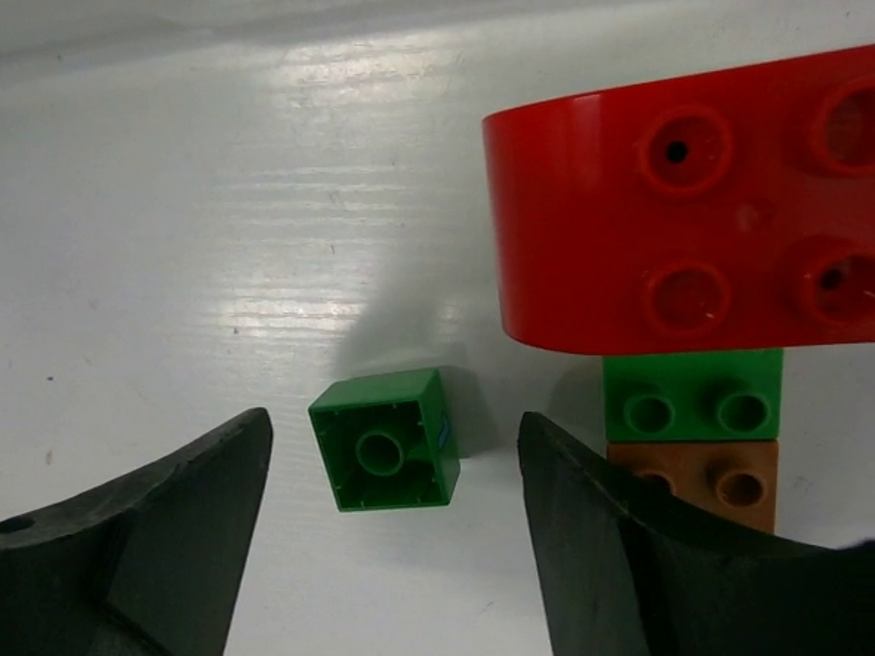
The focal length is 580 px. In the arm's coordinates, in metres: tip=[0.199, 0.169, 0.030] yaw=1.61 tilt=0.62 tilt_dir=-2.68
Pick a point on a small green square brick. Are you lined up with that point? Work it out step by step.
Small green square brick: at (382, 425)
Where the gripper would land if lowered vertically: (395, 421)
Error right in the picture ≈ -0.003 m
Error up in the picture ≈ -0.002 m
Picture right, in the arm's axes = (cos(yaw), sin(yaw)) = (cos(1.61), sin(1.61)) = (-0.039, 0.999)
Picture up, in the arm's axes = (-sin(yaw), cos(yaw)) = (-0.999, -0.039)
Move = error right × picture right + error up × picture up = -0.003 × (-0.039, 0.999) + (-0.002) × (-0.999, -0.039) = (0.002, -0.003) m
Goal = tip + move = (0.199, 0.169) + (0.002, -0.003) = (0.201, 0.166) m
Length of the move = √(0.002² + (-0.003)²) = 0.004 m
Lined up (within 0.02 m)? 0.004 < 0.02, so yes
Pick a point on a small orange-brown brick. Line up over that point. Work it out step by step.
Small orange-brown brick: at (724, 477)
Where the gripper would land if lowered vertically: (395, 421)
Error right in the picture ≈ 0.073 m
Error up in the picture ≈ 0.007 m (measured in the arm's xy plane; from this camera angle, the point appears below the landing spot)
Picture right, in the arm's axes = (cos(yaw), sin(yaw)) = (cos(1.61), sin(1.61)) = (-0.039, 0.999)
Picture up, in the arm's axes = (-sin(yaw), cos(yaw)) = (-0.999, -0.039)
Move = error right × picture right + error up × picture up = 0.073 × (-0.039, 0.999) + 0.007 × (-0.999, -0.039) = (-0.010, 0.073) m
Goal = tip + move = (0.199, 0.169) + (-0.010, 0.073) = (0.189, 0.242) m
Length of the move = √((-0.010)² + 0.073²) = 0.074 m
Lined up before the move (within 0.02 m)? 0.074 ≥ 0.02, so no
